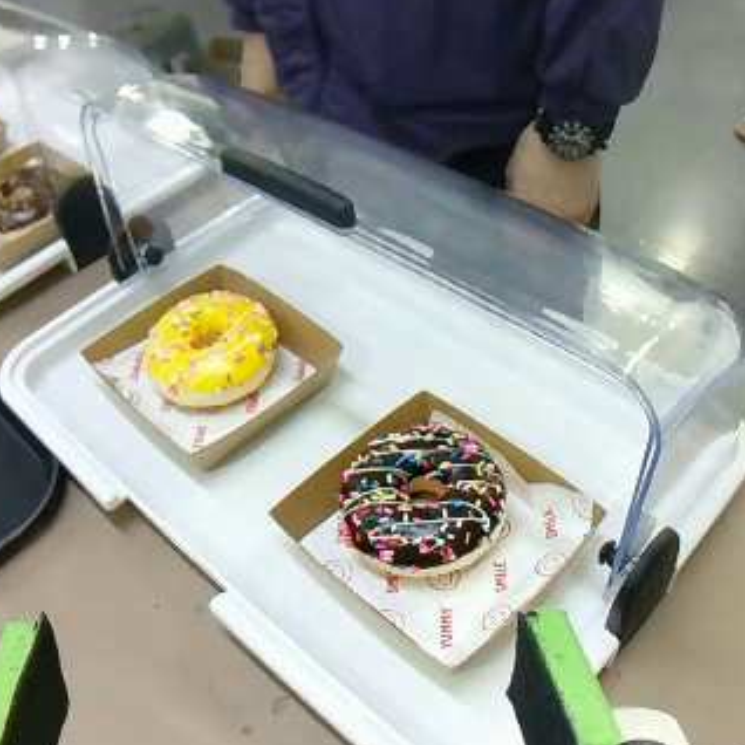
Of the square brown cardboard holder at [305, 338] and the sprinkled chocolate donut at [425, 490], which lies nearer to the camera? the sprinkled chocolate donut
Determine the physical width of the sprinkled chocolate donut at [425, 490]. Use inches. 3.5 inches
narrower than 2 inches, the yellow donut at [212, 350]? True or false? false
